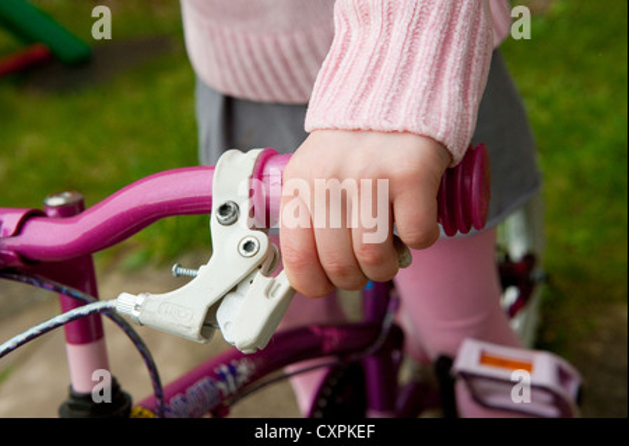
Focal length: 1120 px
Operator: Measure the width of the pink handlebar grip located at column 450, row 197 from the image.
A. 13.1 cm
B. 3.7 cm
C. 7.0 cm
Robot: B.
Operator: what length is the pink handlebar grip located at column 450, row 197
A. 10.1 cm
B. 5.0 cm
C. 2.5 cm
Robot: A.
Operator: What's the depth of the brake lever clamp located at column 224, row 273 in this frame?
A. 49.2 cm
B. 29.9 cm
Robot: A.
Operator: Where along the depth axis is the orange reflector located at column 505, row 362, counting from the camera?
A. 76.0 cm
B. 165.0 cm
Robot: A.
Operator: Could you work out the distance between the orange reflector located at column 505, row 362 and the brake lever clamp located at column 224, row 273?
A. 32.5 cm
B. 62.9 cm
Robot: A.
